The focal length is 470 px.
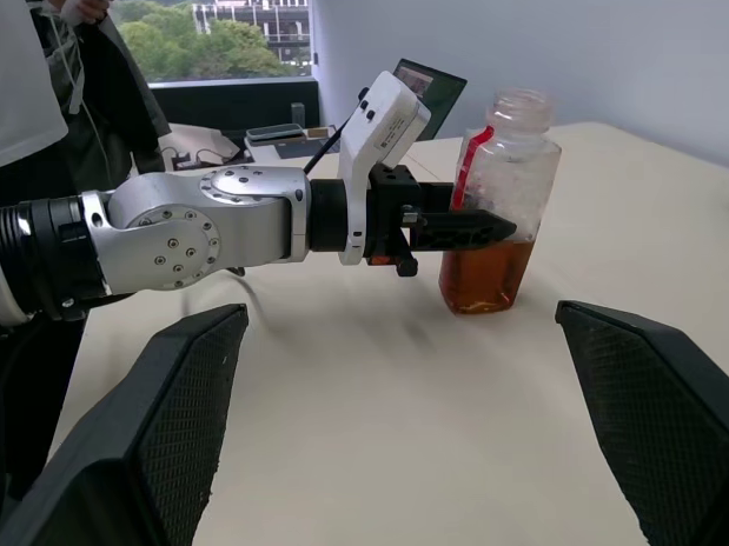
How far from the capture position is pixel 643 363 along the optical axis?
0.074m

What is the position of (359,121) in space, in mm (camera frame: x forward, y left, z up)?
(276, 3, 90)

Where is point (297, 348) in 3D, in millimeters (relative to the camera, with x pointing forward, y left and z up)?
(321, 47, -53)

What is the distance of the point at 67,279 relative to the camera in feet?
0.808

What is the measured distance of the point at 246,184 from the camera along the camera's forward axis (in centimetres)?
27.6

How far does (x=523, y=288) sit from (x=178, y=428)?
0.355 metres

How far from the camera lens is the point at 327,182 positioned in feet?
0.980

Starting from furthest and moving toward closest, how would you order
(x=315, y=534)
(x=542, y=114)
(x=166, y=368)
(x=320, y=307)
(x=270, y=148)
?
(x=270, y=148)
(x=320, y=307)
(x=542, y=114)
(x=315, y=534)
(x=166, y=368)

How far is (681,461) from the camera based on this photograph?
0.066 metres

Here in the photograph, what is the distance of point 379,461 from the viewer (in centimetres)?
24.7

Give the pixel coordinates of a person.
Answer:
(34, 74)

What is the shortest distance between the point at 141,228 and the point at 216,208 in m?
0.040

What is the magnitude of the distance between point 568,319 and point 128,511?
0.288 feet

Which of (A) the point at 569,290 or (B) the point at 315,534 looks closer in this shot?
(B) the point at 315,534

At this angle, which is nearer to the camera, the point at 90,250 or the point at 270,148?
the point at 90,250

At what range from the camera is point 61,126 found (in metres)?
0.680

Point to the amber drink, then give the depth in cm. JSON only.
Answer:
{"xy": [484, 277], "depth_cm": 33.6}

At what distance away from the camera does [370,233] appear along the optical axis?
300 millimetres

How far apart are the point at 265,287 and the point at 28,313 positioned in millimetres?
171
